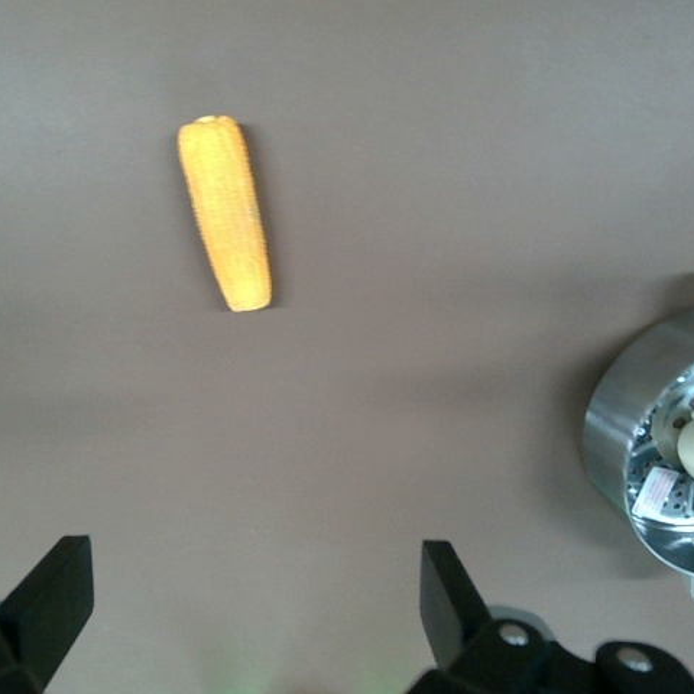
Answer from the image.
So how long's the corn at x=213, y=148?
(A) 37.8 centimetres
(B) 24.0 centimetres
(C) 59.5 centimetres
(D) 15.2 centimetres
D
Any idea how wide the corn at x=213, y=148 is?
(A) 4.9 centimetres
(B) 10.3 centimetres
A
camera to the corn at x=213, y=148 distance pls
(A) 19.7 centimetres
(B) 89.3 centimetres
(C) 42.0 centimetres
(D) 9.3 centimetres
C
